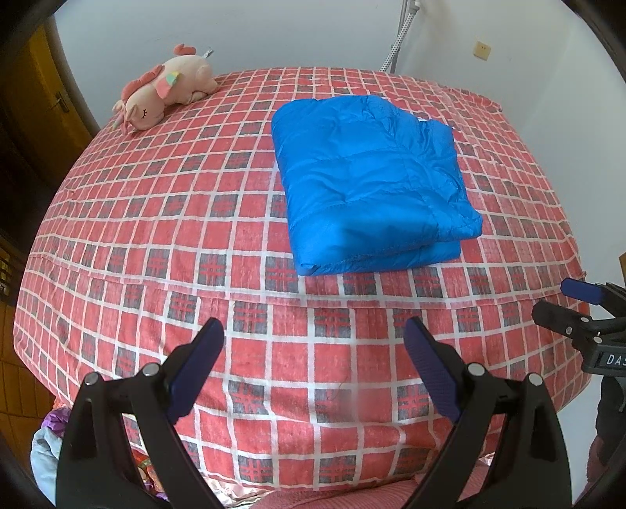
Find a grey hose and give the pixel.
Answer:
(398, 40)

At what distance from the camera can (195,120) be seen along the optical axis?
17.92 inches

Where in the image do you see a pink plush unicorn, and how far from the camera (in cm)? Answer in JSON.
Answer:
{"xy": [164, 91], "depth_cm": 39.7}

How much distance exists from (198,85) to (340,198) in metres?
0.58

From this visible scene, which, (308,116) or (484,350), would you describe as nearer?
(484,350)

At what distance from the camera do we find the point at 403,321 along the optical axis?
268 mm

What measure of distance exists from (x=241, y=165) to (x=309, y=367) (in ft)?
1.08

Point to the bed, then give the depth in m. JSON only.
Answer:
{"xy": [155, 218], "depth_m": 0.327}

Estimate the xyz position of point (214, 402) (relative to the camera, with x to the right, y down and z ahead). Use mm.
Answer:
(-113, 164, 220)

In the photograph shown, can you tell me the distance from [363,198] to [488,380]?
210 millimetres

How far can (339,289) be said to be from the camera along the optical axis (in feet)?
0.93

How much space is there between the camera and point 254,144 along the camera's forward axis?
0.40 meters

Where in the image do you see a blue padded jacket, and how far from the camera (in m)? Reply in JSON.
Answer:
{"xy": [371, 184], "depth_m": 0.248}

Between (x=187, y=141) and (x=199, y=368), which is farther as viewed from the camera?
(x=187, y=141)

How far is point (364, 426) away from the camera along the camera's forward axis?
21.2cm

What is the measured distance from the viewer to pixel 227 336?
25.6 cm

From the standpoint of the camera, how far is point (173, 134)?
1.425 feet

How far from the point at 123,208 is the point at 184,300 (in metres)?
0.25

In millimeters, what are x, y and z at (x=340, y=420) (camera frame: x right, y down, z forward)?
(29, 177, 216)

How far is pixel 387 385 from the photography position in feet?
0.77
